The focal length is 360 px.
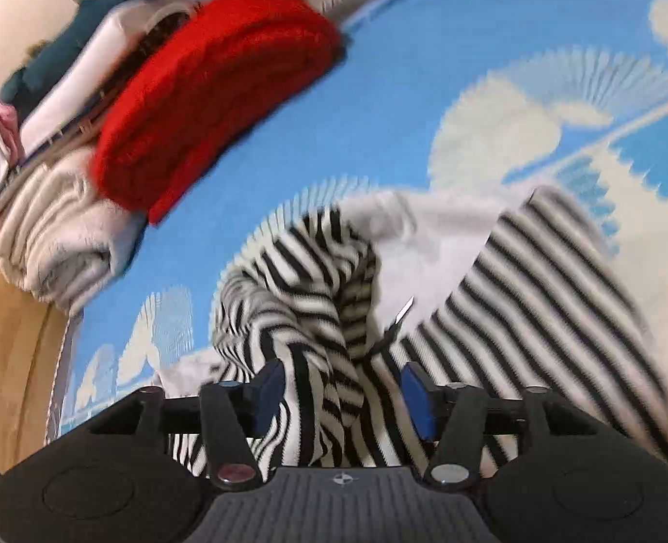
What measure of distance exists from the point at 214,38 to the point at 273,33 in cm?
9.9

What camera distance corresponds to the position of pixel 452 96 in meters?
0.360

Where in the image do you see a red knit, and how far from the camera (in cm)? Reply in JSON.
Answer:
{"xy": [213, 94], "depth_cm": 57.4}

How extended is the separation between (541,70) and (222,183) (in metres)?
0.542

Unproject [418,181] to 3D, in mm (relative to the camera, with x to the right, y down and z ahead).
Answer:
(80, -87, 334)

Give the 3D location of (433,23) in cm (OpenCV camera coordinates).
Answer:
(15.4, -39.7, 46.5)

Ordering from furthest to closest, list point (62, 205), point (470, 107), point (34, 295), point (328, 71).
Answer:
point (34, 295) → point (62, 205) → point (328, 71) → point (470, 107)

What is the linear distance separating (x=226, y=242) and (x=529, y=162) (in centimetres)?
41.2

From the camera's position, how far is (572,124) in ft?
0.814

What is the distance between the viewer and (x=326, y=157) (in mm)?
453

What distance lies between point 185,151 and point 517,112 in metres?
0.617

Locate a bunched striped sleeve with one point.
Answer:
[299,308]

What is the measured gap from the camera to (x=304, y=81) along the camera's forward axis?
60.5 centimetres

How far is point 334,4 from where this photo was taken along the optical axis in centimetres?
82.2

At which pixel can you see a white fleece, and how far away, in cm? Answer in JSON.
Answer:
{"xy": [57, 229], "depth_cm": 73.7}

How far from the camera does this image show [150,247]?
743 mm

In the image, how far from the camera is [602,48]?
0.827ft

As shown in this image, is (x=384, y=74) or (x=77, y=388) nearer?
(x=384, y=74)

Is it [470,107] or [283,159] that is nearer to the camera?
[470,107]

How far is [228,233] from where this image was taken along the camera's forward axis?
526 mm
